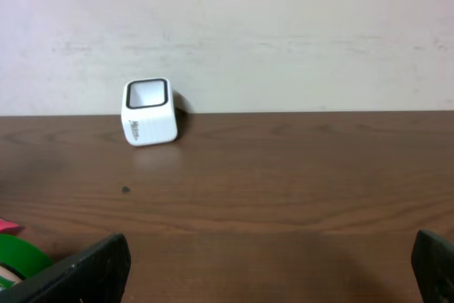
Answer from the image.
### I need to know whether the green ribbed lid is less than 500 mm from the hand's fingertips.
yes

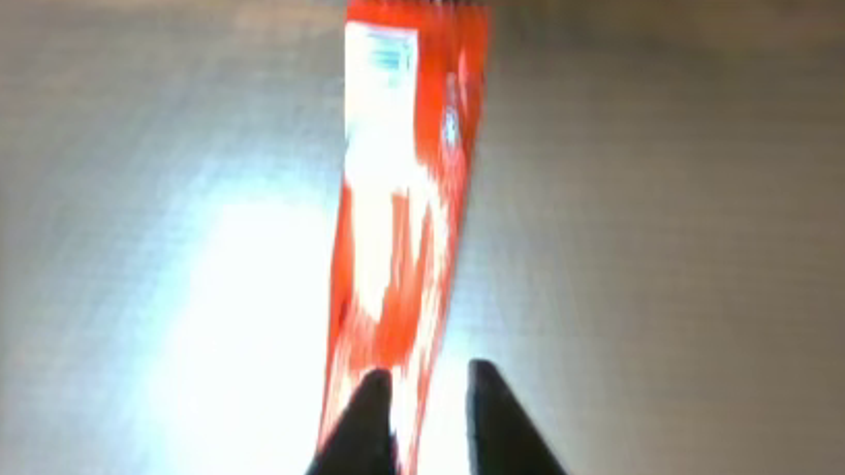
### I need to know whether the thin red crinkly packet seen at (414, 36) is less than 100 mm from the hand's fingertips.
yes

